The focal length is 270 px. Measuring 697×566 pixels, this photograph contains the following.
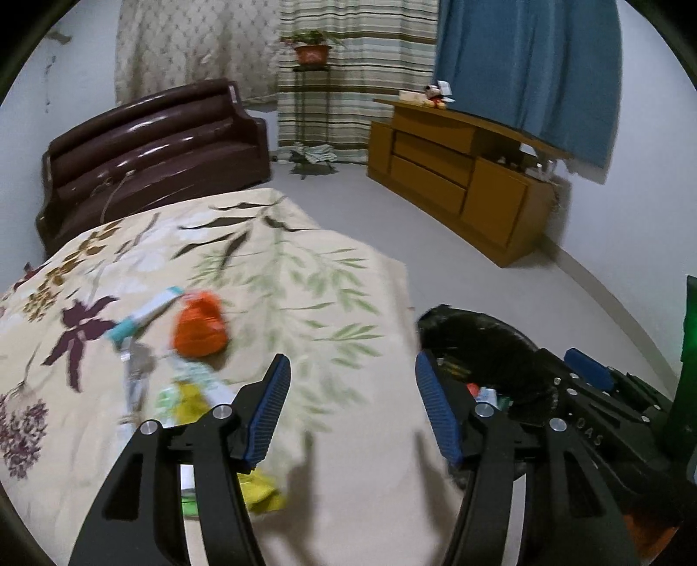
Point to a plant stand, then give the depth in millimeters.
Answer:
[312,69], 1522 millimeters

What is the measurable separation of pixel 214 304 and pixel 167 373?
0.221 feet

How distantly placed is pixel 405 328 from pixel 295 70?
88.22 inches

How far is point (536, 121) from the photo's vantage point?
41.68 inches

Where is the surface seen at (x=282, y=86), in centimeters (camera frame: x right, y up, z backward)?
(-63.9, 189.0, -184.5)

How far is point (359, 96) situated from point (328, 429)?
2.439m

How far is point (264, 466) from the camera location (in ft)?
0.409

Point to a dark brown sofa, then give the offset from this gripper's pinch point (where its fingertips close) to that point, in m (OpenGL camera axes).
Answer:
(148, 144), offset (-1.642, 1.236, -1.300)

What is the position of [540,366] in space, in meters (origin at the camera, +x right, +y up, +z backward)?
(0.137, -0.054, -0.155)

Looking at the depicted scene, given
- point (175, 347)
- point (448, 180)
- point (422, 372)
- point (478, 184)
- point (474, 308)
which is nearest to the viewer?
point (422, 372)

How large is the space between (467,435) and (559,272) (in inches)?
69.39

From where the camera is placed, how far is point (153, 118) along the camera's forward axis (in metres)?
1.356

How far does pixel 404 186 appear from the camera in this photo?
67.90 inches

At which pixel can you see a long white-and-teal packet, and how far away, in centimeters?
[144, 314], 18.6 centimeters

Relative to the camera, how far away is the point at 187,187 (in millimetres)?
1456

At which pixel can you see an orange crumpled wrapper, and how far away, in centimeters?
(201,327), 15.7 centimeters

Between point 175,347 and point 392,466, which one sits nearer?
point 392,466

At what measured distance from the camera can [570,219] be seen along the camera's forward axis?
1.193 m

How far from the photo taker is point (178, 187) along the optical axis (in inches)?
55.56

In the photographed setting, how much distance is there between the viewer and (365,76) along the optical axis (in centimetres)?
170.0

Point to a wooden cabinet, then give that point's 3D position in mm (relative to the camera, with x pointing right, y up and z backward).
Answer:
[462, 174], at (590, 635, -1252)

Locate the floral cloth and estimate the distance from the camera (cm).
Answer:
[305, 279], 23.9 cm

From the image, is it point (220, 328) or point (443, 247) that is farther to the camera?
point (443, 247)
